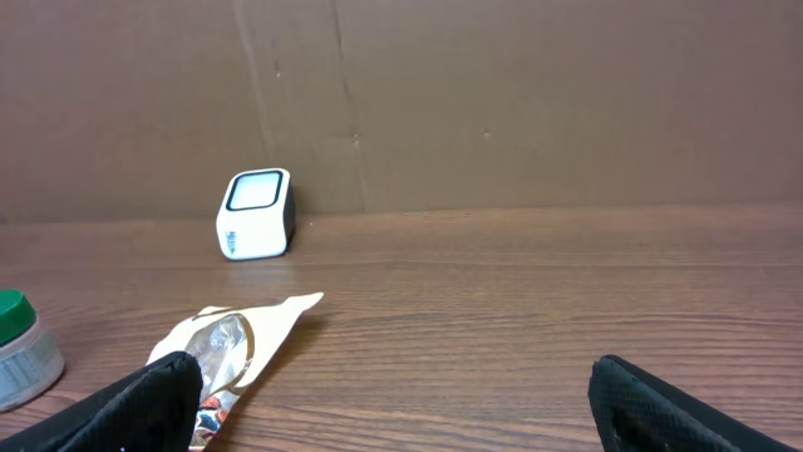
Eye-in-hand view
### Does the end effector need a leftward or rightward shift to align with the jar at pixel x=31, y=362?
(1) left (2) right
1

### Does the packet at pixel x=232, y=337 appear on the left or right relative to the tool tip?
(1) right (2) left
2

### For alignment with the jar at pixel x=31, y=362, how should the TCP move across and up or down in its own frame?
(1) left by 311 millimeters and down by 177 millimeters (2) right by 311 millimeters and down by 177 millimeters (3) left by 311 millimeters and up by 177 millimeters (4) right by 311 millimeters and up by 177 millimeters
1

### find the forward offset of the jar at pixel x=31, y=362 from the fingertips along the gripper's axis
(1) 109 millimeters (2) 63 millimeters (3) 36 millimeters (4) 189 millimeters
4

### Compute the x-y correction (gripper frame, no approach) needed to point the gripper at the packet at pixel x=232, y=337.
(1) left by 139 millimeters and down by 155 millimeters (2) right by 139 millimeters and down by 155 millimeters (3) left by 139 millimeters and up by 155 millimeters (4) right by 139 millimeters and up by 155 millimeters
1

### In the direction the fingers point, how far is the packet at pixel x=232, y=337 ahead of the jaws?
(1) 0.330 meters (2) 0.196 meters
2

